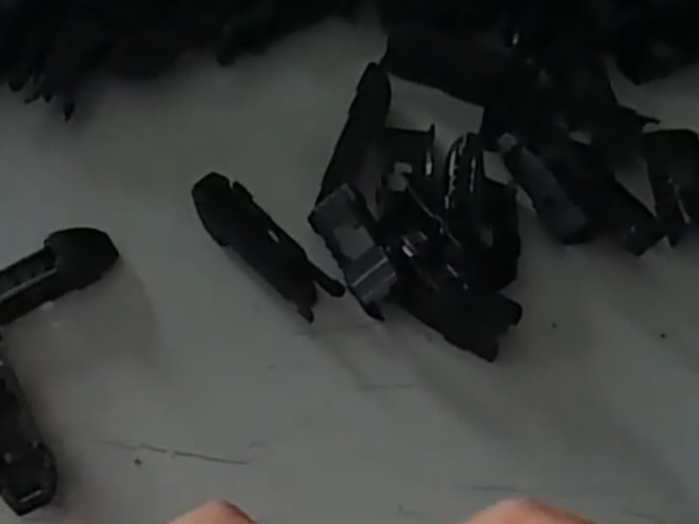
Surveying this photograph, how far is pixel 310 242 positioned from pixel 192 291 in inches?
2.02

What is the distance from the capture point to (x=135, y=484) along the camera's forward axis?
0.934ft

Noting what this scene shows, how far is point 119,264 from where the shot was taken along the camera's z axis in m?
0.324

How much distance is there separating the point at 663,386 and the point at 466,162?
11.6cm

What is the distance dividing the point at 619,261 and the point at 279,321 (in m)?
0.147

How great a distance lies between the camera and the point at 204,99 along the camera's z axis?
0.370 meters

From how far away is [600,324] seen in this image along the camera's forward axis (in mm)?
344

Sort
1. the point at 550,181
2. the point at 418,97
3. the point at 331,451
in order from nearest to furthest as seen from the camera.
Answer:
the point at 331,451 < the point at 550,181 < the point at 418,97

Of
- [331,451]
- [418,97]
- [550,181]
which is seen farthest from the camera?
[418,97]

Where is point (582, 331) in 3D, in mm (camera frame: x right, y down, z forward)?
(92, 28, 340)

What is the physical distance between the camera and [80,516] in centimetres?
27.8

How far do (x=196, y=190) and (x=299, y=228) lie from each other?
0.045 meters

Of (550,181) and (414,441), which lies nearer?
(414,441)

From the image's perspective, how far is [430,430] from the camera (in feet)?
1.022

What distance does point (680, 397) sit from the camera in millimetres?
331

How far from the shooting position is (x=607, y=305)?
0.349 meters

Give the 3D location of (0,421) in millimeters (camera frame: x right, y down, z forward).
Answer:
(-121, 55, 276)

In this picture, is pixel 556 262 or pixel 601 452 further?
pixel 556 262

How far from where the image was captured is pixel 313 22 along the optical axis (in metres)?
0.402

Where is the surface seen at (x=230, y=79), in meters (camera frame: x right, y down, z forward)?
(-0.056, -0.085, 0.379)

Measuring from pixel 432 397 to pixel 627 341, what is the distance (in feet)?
0.282

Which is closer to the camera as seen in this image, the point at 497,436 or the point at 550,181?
the point at 497,436

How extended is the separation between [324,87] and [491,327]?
0.136m
